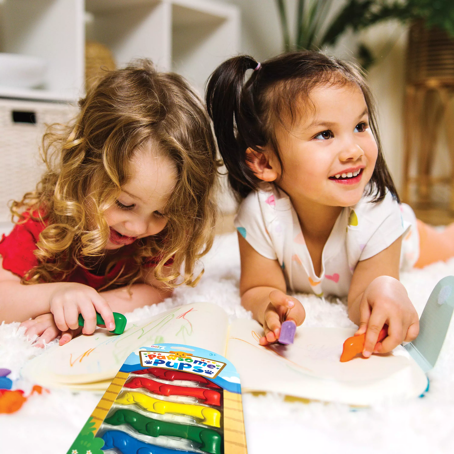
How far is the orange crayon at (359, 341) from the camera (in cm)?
51.4
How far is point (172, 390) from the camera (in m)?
0.435
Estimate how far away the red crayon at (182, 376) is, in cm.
45.5
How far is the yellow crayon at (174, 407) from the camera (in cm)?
41.0
